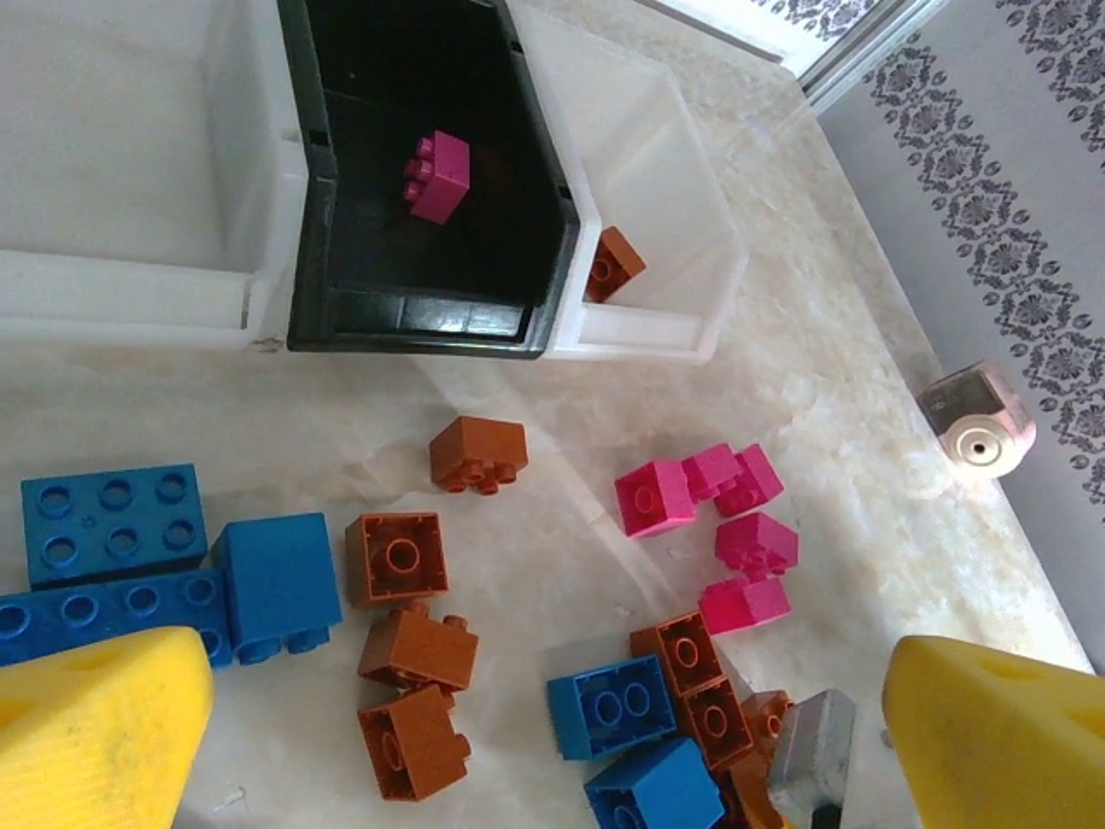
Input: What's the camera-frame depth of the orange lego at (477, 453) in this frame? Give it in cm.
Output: The camera is 28.0 centimeters from the orange lego at (477, 453).
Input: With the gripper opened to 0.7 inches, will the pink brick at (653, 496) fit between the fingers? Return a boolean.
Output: False
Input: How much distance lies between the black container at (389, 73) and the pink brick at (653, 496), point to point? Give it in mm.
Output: It comes to 259 millimeters.
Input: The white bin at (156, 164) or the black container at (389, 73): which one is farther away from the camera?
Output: It would be the black container.
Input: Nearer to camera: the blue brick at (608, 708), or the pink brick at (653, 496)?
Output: That would be the blue brick.
